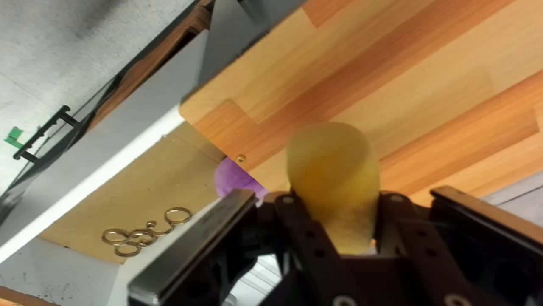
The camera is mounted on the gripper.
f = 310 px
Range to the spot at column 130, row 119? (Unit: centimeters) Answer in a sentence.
The distance between the lens and the spot at column 130, row 119 is 30.7 cm.

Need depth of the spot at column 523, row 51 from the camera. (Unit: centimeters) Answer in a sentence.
The distance between the lens and the spot at column 523, row 51 is 20.2 cm.

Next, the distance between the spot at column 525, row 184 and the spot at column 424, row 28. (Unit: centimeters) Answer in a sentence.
The spot at column 424, row 28 lies at a distance from the spot at column 525, row 184 of about 19.3 cm.

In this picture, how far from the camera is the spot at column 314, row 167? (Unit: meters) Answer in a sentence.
The camera is separated from the spot at column 314, row 167 by 0.137 m.

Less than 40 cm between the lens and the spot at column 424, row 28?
Yes.

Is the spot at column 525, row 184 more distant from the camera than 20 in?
No.

